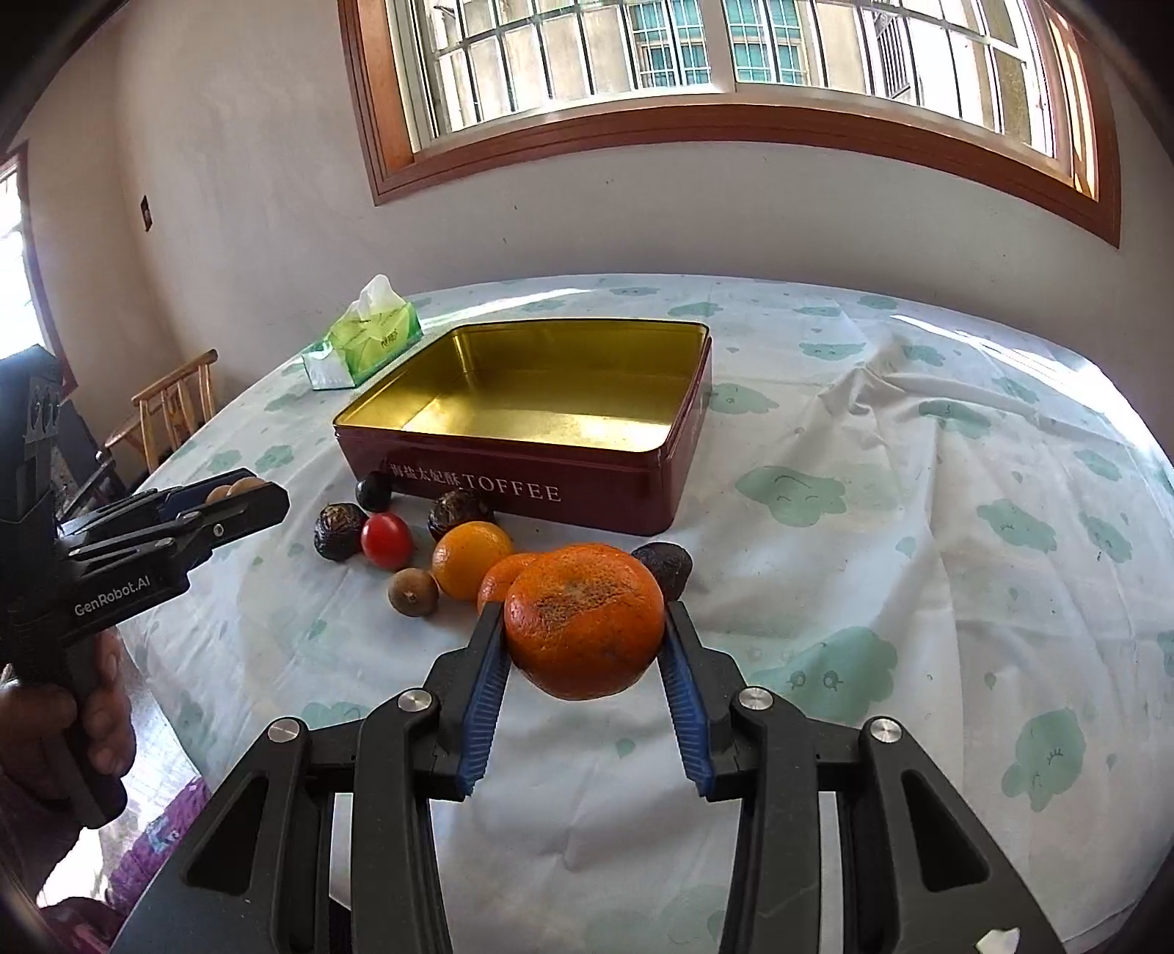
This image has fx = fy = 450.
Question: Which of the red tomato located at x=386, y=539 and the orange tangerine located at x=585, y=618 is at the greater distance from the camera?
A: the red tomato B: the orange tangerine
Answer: A

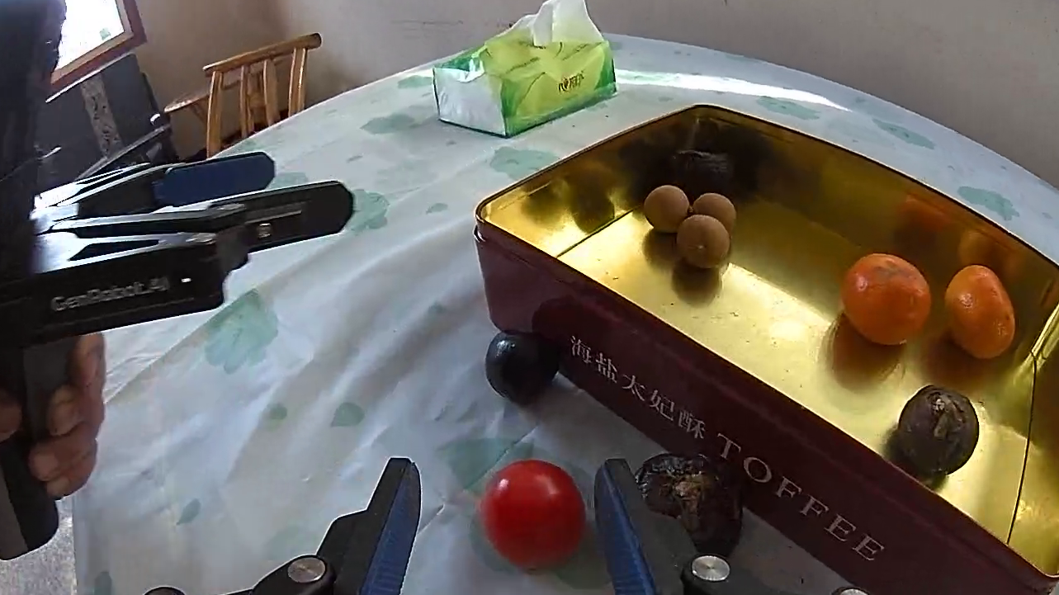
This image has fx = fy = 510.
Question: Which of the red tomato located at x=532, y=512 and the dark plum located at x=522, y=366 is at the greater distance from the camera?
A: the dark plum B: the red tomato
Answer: A

